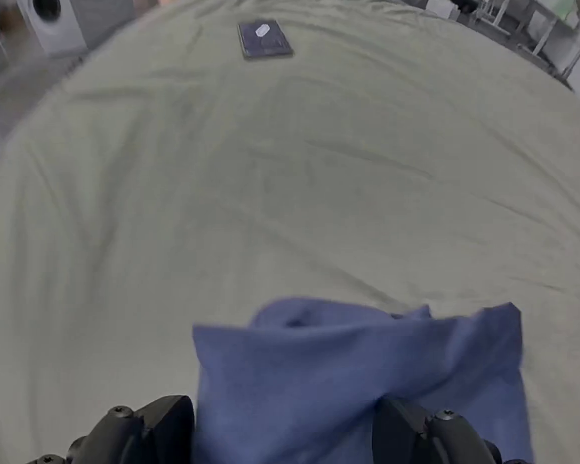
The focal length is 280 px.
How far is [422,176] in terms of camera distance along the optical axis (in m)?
0.287

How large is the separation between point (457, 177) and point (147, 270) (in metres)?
0.332

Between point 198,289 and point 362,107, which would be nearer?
point 198,289

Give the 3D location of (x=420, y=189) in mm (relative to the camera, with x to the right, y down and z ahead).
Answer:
(136, -48, 280)

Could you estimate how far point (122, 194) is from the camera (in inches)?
9.66

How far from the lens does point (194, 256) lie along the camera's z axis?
8.73 inches

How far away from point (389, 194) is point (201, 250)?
0.184 metres

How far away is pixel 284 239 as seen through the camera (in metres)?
0.236

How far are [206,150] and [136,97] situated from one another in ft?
0.505

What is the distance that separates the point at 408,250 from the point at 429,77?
319mm

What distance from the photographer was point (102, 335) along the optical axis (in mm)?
189

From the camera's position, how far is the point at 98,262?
0.700ft

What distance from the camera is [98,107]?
306 mm

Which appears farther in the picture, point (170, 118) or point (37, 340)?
point (170, 118)

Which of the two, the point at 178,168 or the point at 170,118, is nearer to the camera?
the point at 178,168

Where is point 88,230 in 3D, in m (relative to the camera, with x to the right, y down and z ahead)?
(-0.188, -0.007, 0.225)

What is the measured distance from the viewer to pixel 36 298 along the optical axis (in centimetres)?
19.4

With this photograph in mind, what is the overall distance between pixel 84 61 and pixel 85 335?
18.16 inches

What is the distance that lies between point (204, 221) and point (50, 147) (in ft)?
0.830

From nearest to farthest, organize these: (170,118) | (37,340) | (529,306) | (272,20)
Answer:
(37,340) < (529,306) < (170,118) < (272,20)

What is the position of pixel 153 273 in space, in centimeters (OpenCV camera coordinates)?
(-11.1, 3.1, 21.3)

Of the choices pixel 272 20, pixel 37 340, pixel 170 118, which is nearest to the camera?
pixel 37 340

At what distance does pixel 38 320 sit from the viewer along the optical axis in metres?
0.186
